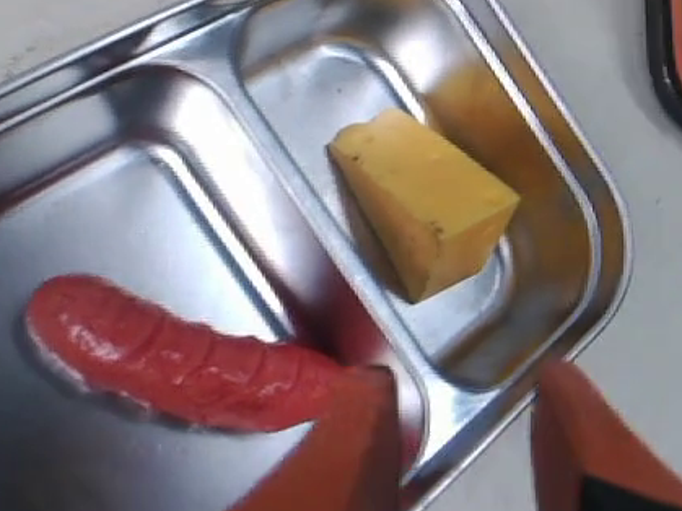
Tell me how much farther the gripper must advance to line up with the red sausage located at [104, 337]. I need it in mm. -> Roughly 97 millimeters
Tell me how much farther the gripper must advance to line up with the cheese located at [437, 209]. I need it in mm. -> Roughly 150 millimeters
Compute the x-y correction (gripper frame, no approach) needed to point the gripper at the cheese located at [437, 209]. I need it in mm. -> Left by 9 millimeters and down by 21 millimeters
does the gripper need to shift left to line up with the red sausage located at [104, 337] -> Yes
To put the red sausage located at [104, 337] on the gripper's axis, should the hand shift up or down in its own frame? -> Down
